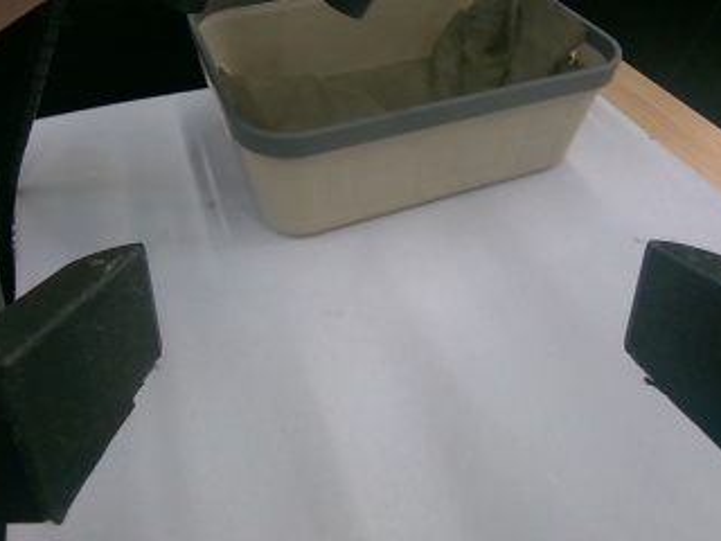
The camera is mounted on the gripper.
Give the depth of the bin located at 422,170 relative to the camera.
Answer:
32.3cm
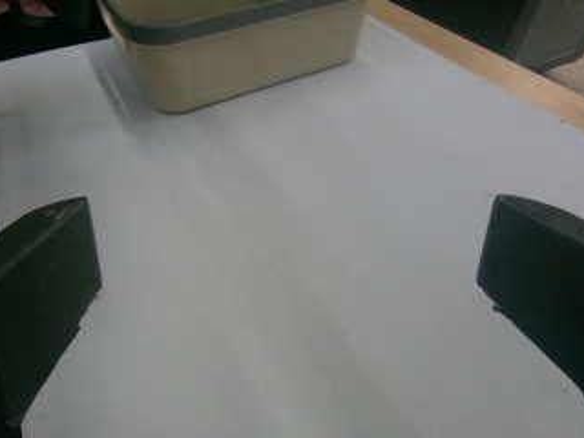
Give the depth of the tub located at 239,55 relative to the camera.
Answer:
37.5cm
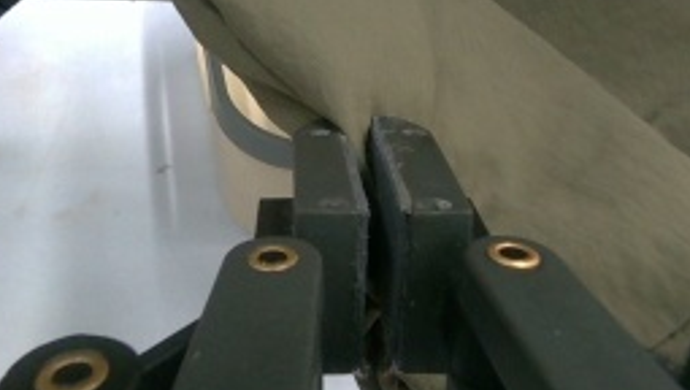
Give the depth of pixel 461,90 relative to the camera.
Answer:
15.8cm
